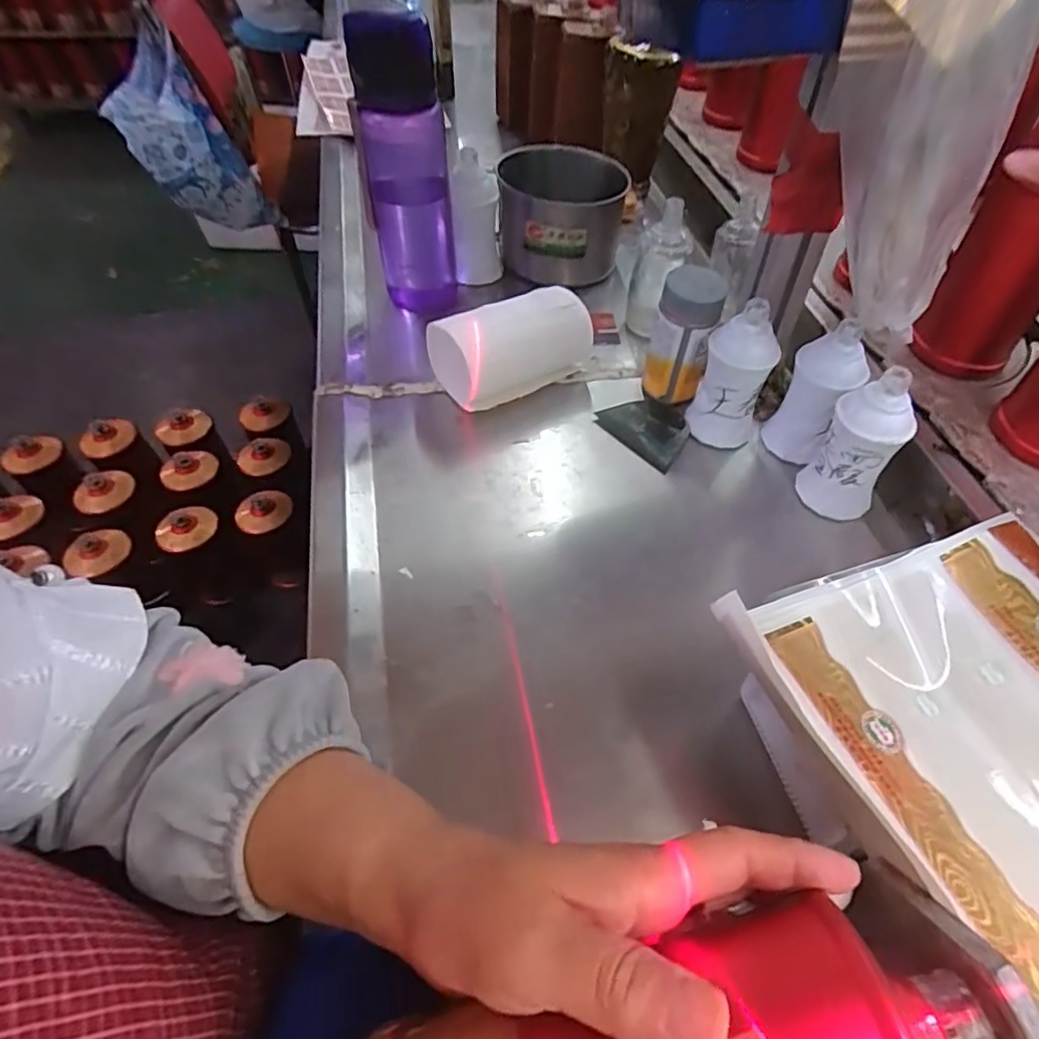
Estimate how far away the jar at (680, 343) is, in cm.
52.5
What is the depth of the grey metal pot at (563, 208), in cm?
65.3
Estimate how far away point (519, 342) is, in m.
0.505
